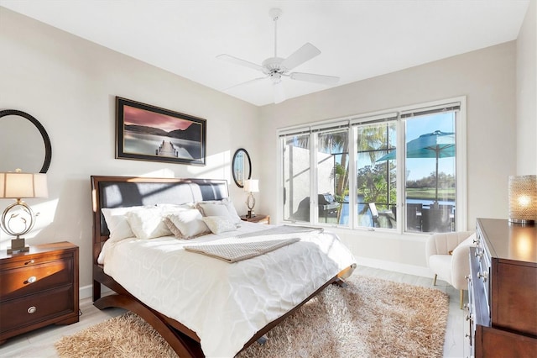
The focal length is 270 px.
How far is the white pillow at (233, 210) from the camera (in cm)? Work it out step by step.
Endpoints: (225, 200), (238, 224)
Real size ≈ 39.5 cm
Size in the image = √((238 - 225)² + (224 - 200)²) = 27 px
Depth = focal length × real size / size in the image = 270 × 39.5 / 27 = 395.0 cm
